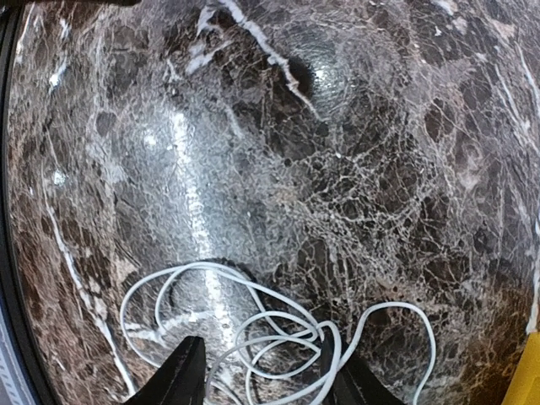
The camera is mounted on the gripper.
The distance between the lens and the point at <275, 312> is 11.0cm.
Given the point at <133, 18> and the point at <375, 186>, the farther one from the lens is the point at <133, 18>.
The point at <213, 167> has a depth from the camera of 13.0cm.
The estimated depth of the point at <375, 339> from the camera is 11.1cm.
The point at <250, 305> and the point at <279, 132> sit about 7.8cm from each other.
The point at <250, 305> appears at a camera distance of 12.5cm.
